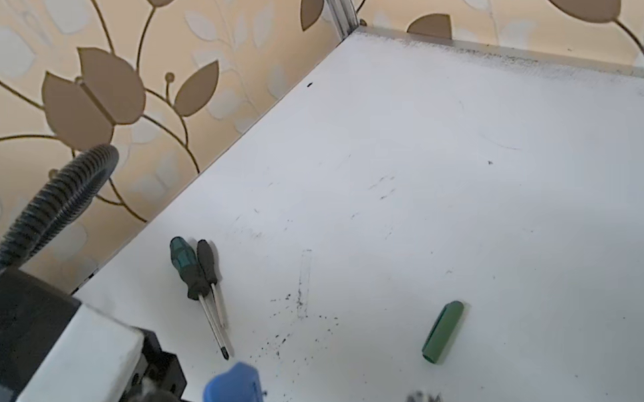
**Question:** Depth check: is the surface at x=237, y=64 in front of the surface at x=524, y=298 from the camera's point of view? True or false?
**Answer:** False

**Question:** Depth check: is the surface at x=11, y=147 in front of the surface at x=411, y=11 from the camera's point of view? True or false?
**Answer:** True

**Question:** Depth check: is the surface at x=522, y=39 in front of the surface at x=76, y=353 from the camera's point of view? True or false?
**Answer:** False

**Question:** Determine whether the surface at x=331, y=101 is positioned at a distance of less than 50 cm from the camera. True or false?
**Answer:** False

**Question:** How far are the surface at x=331, y=101 and the surface at x=76, y=353 from each other, in centimeters? Roughly is fine. Just the number.
**Answer:** 65

**Question:** Can you measure the surface at x=522, y=39 to the surface at x=524, y=298, in centimeters? Roughly is fine. Just the number.
**Answer:** 38

**Question:** Taking depth into account, what's the distance between the surface at x=237, y=64 and the surface at x=11, y=147, in centimeters? Roughly is fine. Just the number.
**Answer:** 39

